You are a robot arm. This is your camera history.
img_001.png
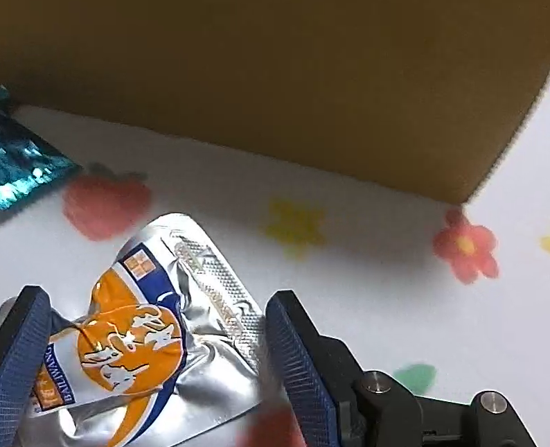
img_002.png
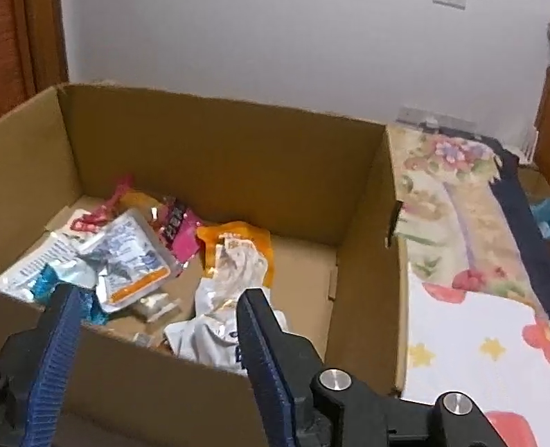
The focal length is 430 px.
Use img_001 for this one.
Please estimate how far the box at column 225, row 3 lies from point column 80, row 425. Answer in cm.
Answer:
Close to 13.2 centimeters.
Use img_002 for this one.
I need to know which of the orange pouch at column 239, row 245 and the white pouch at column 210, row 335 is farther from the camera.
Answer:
the orange pouch
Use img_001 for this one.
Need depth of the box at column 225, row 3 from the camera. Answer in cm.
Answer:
Close to 11.8 centimeters.
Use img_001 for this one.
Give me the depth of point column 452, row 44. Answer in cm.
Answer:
It's 11.6 centimeters away.
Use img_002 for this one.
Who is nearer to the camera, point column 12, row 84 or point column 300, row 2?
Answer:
It's point column 12, row 84.
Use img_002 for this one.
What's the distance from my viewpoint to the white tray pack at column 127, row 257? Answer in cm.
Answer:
31.6 centimeters, roughly.
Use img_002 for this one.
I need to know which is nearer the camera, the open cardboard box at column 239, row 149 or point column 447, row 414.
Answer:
Going with point column 447, row 414.
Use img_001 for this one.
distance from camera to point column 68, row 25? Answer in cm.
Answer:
Somewhere near 13.1 centimeters.
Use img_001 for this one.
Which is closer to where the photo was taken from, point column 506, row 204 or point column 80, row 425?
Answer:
Point column 80, row 425 is closer.
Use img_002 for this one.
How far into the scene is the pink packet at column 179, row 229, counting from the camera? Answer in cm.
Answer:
Roughly 38.1 centimeters from the viewpoint.
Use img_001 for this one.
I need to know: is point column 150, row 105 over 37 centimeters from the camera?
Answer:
No
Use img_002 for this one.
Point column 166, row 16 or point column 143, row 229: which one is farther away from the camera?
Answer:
Looks like point column 166, row 16.
